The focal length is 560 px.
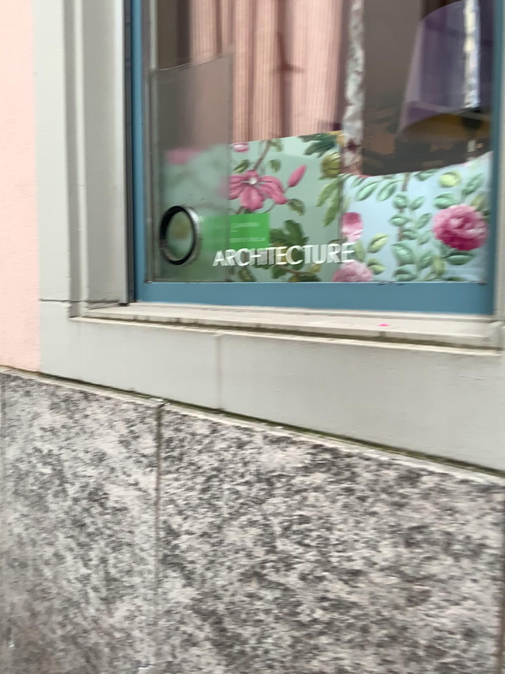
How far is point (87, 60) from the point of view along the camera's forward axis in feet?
4.09

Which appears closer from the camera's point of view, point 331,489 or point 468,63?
point 331,489

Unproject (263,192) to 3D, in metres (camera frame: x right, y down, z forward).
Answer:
(0.03, -0.31, 1.28)

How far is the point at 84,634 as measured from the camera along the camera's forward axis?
1.21 metres

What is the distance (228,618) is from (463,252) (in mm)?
715

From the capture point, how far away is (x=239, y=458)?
900 millimetres

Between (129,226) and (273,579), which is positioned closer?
(273,579)

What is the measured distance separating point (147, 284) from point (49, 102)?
45 cm

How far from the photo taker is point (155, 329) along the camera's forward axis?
3.49 feet

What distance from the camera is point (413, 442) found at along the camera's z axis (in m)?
0.73

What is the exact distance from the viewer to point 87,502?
3.90 ft

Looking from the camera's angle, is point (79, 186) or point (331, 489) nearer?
point (331, 489)

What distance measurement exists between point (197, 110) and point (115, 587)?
1176 millimetres

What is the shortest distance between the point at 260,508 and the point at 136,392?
1.18 feet

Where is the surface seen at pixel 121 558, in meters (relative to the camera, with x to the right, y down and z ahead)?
(-0.26, 0.46, 1.12)

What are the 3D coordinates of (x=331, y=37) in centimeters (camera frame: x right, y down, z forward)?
(19, -68, 131)

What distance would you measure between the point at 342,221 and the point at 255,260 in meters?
0.23

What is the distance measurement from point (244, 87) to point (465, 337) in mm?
1050

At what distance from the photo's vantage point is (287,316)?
3.03ft

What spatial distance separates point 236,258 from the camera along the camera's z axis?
1228 mm

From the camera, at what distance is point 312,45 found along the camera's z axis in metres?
1.31

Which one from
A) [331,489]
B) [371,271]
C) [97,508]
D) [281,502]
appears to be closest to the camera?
[331,489]

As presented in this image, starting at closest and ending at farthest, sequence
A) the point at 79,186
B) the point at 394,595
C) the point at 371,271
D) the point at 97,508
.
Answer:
1. the point at 394,595
2. the point at 371,271
3. the point at 97,508
4. the point at 79,186
